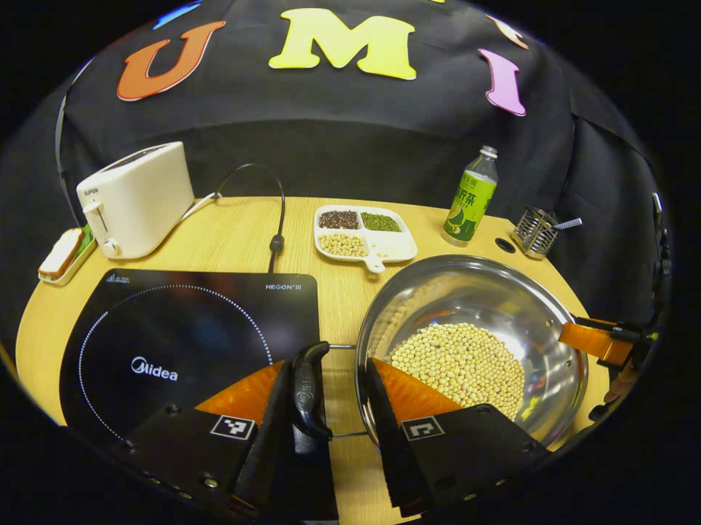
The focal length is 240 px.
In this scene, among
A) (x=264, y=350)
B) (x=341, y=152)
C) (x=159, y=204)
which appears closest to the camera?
(x=264, y=350)

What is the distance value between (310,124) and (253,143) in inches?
5.66

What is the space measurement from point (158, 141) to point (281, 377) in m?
0.664

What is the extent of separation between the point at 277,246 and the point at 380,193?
0.348m

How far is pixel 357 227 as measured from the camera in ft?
1.220

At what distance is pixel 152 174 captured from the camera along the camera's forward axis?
23.1 cm

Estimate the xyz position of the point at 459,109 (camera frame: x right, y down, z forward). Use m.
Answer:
(0.297, -0.456, 0.438)

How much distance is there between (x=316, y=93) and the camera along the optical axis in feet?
1.317

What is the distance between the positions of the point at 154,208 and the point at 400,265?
38.9 cm

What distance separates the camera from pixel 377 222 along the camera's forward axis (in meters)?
0.387

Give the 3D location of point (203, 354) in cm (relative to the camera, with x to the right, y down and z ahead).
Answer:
(-11.6, 8.3, 14.5)

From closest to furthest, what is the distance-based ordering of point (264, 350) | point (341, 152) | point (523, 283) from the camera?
point (264, 350), point (523, 283), point (341, 152)

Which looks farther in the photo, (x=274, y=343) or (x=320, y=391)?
(x=274, y=343)

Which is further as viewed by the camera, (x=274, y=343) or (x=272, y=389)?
(x=274, y=343)

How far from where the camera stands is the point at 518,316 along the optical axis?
0.223 metres

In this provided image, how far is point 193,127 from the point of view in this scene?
0.379 meters

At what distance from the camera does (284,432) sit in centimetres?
7.9

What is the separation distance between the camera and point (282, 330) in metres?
0.184

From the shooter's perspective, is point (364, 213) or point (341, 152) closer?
point (364, 213)

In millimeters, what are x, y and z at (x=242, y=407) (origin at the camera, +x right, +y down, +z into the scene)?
(-49, 76, 79)

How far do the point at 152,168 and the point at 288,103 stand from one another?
34.7 centimetres

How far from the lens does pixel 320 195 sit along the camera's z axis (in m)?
0.542

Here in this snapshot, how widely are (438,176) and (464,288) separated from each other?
438 millimetres
